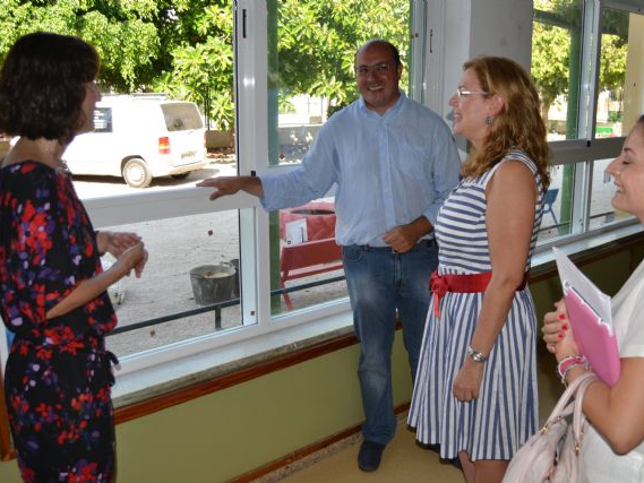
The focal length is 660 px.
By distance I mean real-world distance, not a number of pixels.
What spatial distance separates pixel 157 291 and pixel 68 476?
950 mm

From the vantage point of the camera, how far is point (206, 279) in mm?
2365

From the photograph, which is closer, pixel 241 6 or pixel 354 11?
pixel 241 6

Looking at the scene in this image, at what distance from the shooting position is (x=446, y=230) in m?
1.69

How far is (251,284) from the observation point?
2496mm

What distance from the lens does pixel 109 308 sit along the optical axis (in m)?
1.41

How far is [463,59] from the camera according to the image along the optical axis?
2.94 meters

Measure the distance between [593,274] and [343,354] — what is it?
7.59ft

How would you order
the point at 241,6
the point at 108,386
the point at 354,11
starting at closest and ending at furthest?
the point at 108,386, the point at 241,6, the point at 354,11

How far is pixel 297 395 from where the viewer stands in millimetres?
2499

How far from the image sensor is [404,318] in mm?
2487

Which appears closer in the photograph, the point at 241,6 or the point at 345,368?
the point at 241,6

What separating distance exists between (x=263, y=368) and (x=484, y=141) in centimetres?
116

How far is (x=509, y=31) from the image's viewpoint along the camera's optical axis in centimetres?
309

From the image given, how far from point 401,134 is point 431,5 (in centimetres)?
92

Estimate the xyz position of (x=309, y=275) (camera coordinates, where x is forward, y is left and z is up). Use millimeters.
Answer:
(2736, 52, -141)

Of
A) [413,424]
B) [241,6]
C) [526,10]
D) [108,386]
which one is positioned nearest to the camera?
[108,386]

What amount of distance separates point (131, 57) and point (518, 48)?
1.94 m

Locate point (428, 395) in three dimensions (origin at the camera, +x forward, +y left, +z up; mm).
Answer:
(1779, -287, -415)

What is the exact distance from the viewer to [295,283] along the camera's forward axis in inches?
106

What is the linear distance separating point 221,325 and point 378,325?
1.91 ft

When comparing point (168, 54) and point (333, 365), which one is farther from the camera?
point (333, 365)

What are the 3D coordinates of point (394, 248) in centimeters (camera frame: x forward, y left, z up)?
(227, -25, -2)
